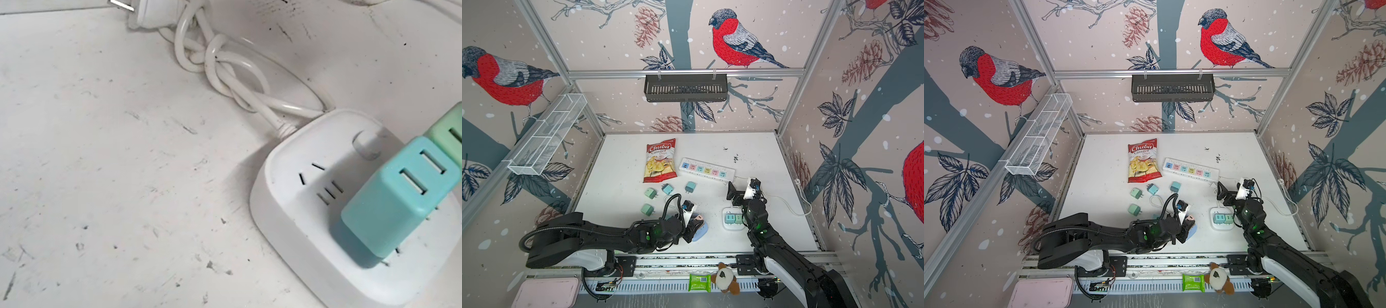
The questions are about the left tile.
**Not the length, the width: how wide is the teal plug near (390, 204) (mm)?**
25mm

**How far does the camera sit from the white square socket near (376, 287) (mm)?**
207mm

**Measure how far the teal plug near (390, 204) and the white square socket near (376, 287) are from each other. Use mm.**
44mm

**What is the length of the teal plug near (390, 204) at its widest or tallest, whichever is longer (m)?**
0.06m

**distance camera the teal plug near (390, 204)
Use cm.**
18cm

